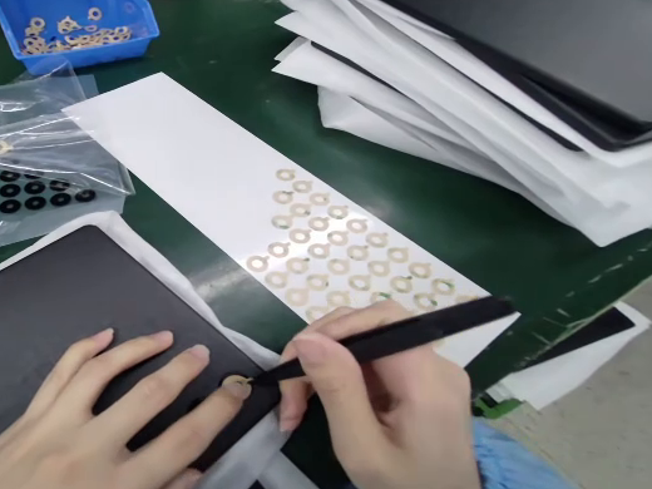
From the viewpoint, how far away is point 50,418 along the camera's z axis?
0.435 ft

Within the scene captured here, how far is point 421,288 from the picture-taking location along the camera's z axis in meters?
0.273

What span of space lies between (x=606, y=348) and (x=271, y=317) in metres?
0.782

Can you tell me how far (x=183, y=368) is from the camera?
0.168 meters

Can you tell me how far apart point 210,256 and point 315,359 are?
4.09 inches

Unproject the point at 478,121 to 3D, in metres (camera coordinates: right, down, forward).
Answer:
(0.086, -0.101, 0.275)

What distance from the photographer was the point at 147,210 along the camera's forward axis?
0.232m

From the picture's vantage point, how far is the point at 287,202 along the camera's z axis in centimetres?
27.0

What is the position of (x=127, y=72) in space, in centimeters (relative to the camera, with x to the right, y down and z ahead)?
(-16.1, -19.5, 28.0)

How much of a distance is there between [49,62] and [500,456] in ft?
1.326

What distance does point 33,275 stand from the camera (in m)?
0.177

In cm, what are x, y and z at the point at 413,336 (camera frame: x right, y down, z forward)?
(2.7, 4.2, 16.4)

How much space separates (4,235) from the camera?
18.5 cm

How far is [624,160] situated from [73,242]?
11.58 inches

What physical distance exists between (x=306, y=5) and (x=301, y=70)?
0.074m

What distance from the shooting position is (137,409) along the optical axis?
139 millimetres

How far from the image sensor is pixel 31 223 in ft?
0.642
